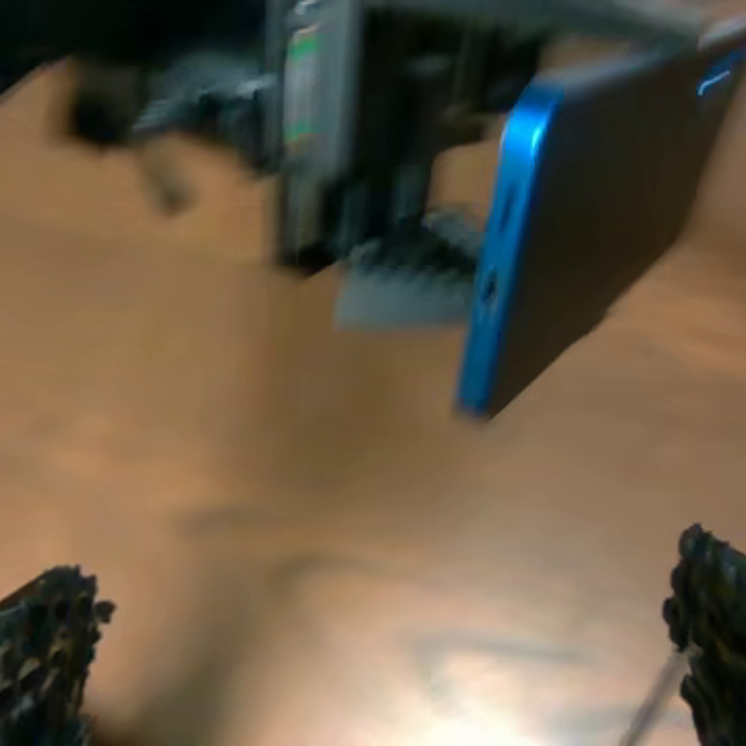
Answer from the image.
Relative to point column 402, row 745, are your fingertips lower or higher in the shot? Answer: higher
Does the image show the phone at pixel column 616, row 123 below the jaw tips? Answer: no
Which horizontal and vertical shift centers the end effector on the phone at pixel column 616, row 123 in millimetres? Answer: right: 53, up: 60
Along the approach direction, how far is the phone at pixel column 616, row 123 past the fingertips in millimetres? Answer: 76
